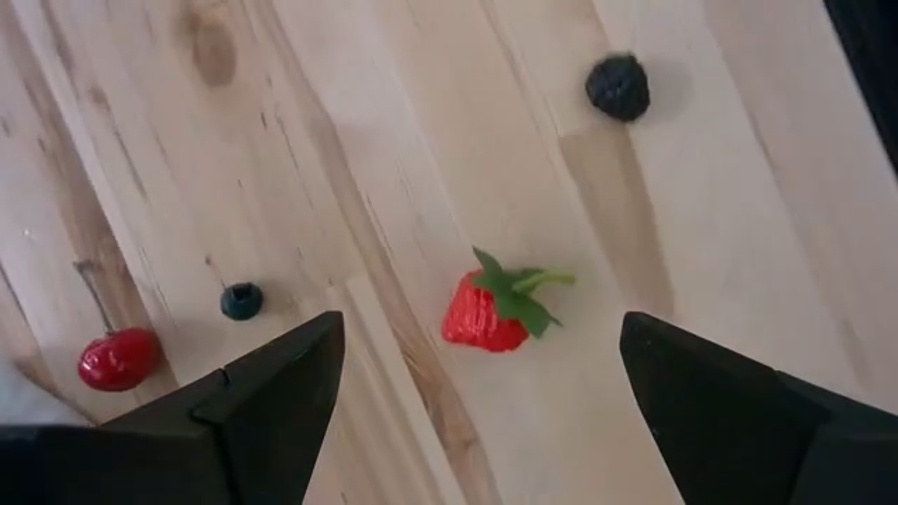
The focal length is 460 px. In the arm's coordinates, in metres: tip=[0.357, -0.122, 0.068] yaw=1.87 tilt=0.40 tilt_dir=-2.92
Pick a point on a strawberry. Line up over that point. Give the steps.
Strawberry: pixel (491, 309)
Spot straight below the gripper: (476, 316)
Error right in the picture ~ 0.006 m
Error up in the picture ~ 0.002 m
Picture right, in the arm's axes = (cos(yaw), sin(yaw)) = (cos(1.87), sin(1.87)) = (-0.295, 0.956)
Picture up, in the arm's axes = (-sin(yaw), cos(yaw)) = (-0.956, -0.295)
Move = error right * picture right + error up * picture up = 0.006 * (-0.295, 0.956) + 0.002 * (-0.956, -0.295) = (-0.004, 0.005) m
Goal = tip + move = (0.357, -0.122) + (-0.004, 0.005) = (0.353, -0.117) m
Length of the move = sqrt((-0.004)**2 + 0.005**2) = 0.006 m
Lined up to begin with (within 0.02 m)? 0.006 < 0.02, so yes
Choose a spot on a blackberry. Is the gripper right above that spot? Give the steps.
Blackberry: pixel (618, 87)
Spot straight below the gripper: (476, 316)
Error right in the picture ~ 0.057 m
Error up in the picture ~ 0.087 m
Picture right, in the arm's axes = (cos(yaw), sin(yaw)) = (cos(1.87), sin(1.87)) = (-0.295, 0.956)
Picture up, in the arm's axes = (-sin(yaw), cos(yaw)) = (-0.956, -0.295)
Move = error right * picture right + error up * picture up = 0.057 * (-0.295, 0.956) + 0.087 * (-0.956, -0.295) = (-0.100, 0.029) m
Goal = tip + move = (0.357, -0.122) + (-0.100, 0.029) = (0.257, -0.093) m
Length of the move = sqrt((-0.100)**2 + 0.029**2) = 0.104 m
Lined up (within 0.02 m)? 0.104 >= 0.02, so no
